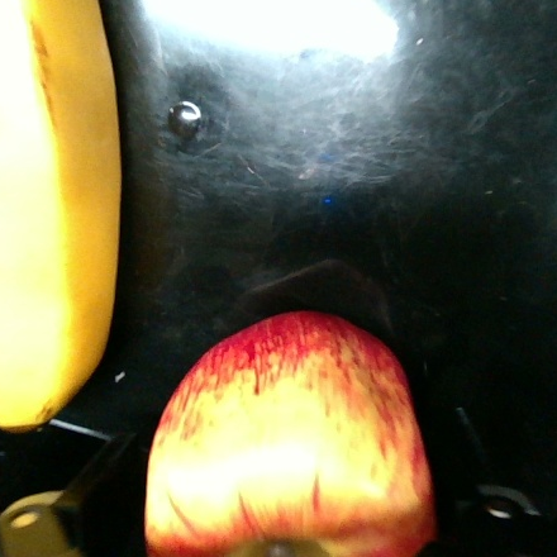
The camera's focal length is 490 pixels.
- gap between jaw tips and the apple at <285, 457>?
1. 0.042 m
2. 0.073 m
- 2
